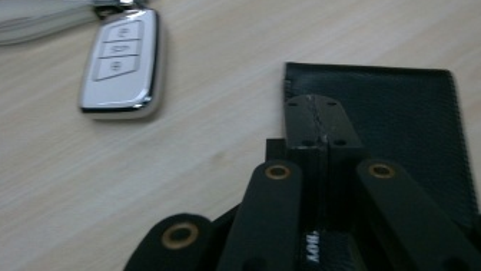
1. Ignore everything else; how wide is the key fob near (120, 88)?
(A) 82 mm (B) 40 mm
B
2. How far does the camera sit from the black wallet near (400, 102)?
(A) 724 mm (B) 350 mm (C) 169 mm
C
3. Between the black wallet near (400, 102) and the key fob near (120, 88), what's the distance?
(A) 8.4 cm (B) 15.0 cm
B
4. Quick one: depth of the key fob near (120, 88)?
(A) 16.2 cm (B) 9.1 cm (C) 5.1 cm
A
